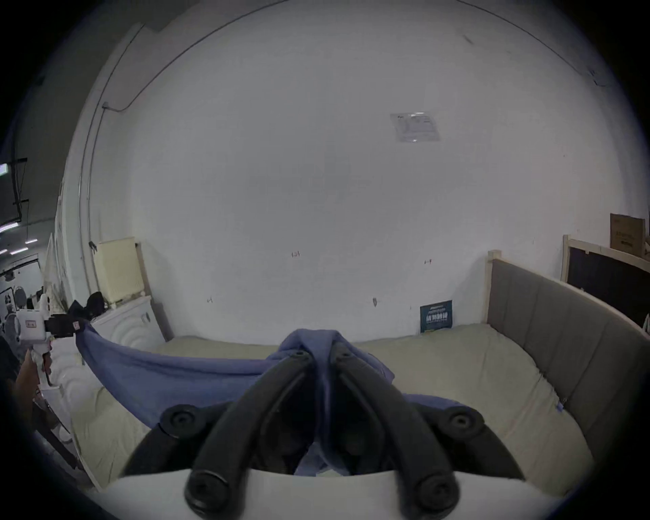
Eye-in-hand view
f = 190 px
**Question:** From the camera, how far is the surface at column 432, row 287? Give it in cm. A rough figure will do. Answer in a sentence.
**Answer:** Along the camera's viewing axis, the surface at column 432, row 287 is 83 centimetres out.

**Question:** The surface at column 429, row 113 and the surface at column 180, row 206: which of them is farther from the lens? Answer in a sentence.
**Answer:** Between the surface at column 429, row 113 and the surface at column 180, row 206, the object deeper in the scene is the surface at column 180, row 206.

**Question:** Which one is less deep in the scene, the surface at column 194, row 273 or the surface at column 291, row 218? Answer in a sentence.
**Answer:** In this photo, of the surface at column 194, row 273 and the surface at column 291, row 218, the one closer to the camera is the surface at column 291, row 218.

**Question:** What is the distance between the camera and the surface at column 461, row 326? Give it in cm. A rough figure will do. Answer in a sentence.
**Answer:** The surface at column 461, row 326 is at a depth of 76 centimetres.

**Question:** how far apart the surface at column 413, row 165 and the surface at column 461, row 326
Give it in cm. A rough figure will do. Answer in a sentence.
**Answer:** The straight-line distance between the surface at column 413, row 165 and the surface at column 461, row 326 is 81 centimetres.

**Question:** Depth of the surface at column 413, row 165 from the viewer? Give it in cm. A rough figure will do. Answer in a sentence.
**Answer:** Seen from the camera, the surface at column 413, row 165 lies at a depth of 74 centimetres.

